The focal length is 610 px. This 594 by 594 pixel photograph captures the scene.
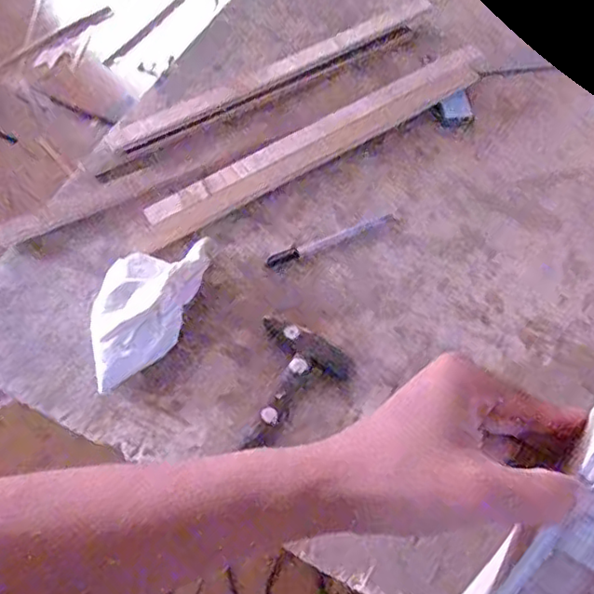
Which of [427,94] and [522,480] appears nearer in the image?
[522,480]

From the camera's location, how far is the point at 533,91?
0.80 metres

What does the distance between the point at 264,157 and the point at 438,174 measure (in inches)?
8.24

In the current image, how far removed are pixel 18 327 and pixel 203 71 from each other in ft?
1.34

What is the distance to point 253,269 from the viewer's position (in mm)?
658

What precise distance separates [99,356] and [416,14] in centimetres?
64.7

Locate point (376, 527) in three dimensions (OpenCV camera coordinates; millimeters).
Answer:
(37, 108, 283)

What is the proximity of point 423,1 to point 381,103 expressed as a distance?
0.763 ft

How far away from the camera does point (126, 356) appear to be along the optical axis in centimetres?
58.9

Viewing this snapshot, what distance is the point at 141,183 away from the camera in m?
0.72

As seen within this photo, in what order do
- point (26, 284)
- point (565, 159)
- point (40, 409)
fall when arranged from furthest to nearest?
point (565, 159)
point (26, 284)
point (40, 409)

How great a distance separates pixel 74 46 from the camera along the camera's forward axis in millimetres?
2008

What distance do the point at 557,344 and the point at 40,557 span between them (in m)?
0.51

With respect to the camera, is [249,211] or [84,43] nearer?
[249,211]

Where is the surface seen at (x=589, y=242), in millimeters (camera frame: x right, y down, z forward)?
(322, -60, 669)

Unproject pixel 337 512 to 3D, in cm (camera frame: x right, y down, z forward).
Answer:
(1.9, 10.1, 28.4)

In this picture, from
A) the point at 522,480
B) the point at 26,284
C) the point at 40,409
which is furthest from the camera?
the point at 26,284

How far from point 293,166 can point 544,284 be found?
31.5 cm

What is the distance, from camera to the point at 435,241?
68.4 centimetres

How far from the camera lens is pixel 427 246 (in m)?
0.68

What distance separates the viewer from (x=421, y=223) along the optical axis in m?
0.70

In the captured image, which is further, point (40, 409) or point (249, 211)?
point (249, 211)

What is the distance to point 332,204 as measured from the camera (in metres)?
0.71
